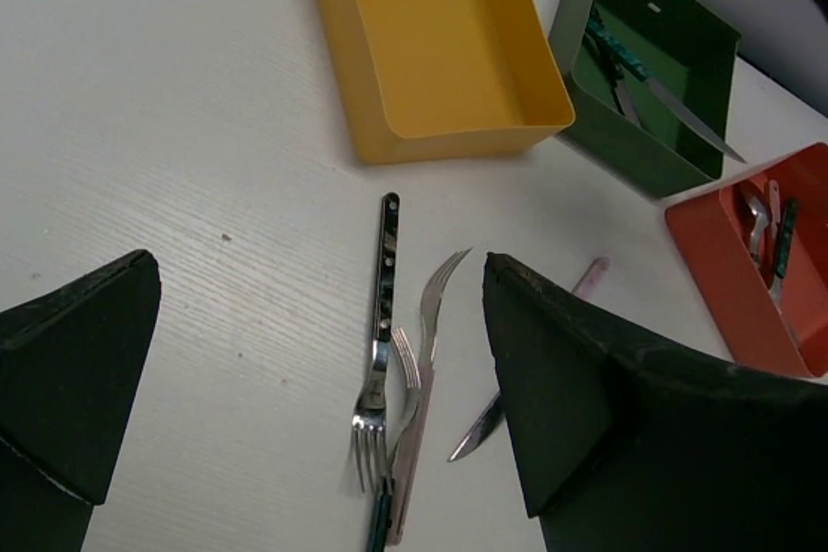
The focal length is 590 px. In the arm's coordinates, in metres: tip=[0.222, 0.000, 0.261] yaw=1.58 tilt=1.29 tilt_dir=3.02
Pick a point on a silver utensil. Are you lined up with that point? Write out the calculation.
Silver utensil: at (369, 421)
Spot straight below the gripper: (170, 361)
Error right in the picture ≈ 0.136 m
Error up in the picture ≈ -0.033 m
Picture right, in the arm's axes = (cos(yaw), sin(yaw)) = (cos(1.58), sin(1.58)) = (-0.009, 1.000)
Picture up, in the arm's axes = (-sin(yaw), cos(yaw)) = (-1.000, -0.009)
Move = error right × picture right + error up × picture up = 0.136 × (-0.009, 1.000) + (-0.033) × (-1.000, -0.009) = (0.032, 0.136) m
Goal = tip + move = (0.222, 0.000) + (0.032, 0.136) = (0.254, 0.136) m
Length of the move = √(0.032² + 0.136²) = 0.140 m
Lined up (within 0.02 m)? 0.140 ≥ 0.02, so no
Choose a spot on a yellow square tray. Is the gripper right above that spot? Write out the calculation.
Yellow square tray: at (442, 55)
Spot straight below the gripper: (170, 361)
Error right in the picture ≈ 0.208 m
Error up in the picture ≈ 0.276 m
Picture right, in the arm's axes = (cos(yaw), sin(yaw)) = (cos(1.58), sin(1.58)) = (-0.009, 1.000)
Picture up, in the arm's axes = (-sin(yaw), cos(yaw)) = (-1.000, -0.009)
Move = error right × picture right + error up × picture up = 0.208 × (-0.009, 1.000) + 0.276 × (-1.000, -0.009) = (-0.278, 0.206) m
Goal = tip + move = (0.222, 0.000) + (-0.278, 0.206) = (-0.056, 0.206) m
Length of the move = √((-0.278)² + 0.206²) = 0.346 m
Lined up (within 0.02 m)? 0.346 ≥ 0.02, so no
